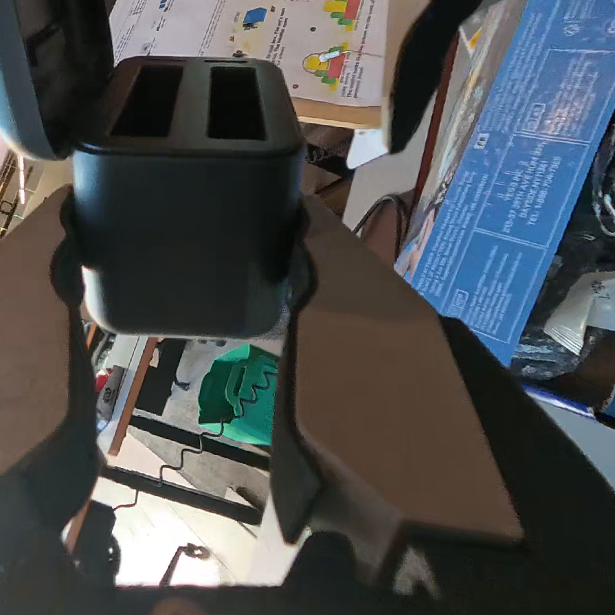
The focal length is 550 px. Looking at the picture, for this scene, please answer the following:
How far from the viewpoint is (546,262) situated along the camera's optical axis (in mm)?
282

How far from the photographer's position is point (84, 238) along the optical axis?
0.107 meters

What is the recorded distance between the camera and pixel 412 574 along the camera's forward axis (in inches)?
2.70

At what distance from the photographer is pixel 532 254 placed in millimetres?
284

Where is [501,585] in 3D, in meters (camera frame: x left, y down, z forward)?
(-0.018, 0.028, 0.066)

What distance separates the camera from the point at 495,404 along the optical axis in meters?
0.086

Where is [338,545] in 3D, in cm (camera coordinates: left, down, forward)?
(-0.2, 2.5, 6.5)

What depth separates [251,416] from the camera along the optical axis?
197.6 centimetres

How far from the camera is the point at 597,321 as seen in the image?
0.318m

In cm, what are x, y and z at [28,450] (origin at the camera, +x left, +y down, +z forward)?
(3.5, 1.8, 6.6)

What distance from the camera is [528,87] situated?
0.296 meters

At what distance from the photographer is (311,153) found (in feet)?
7.873
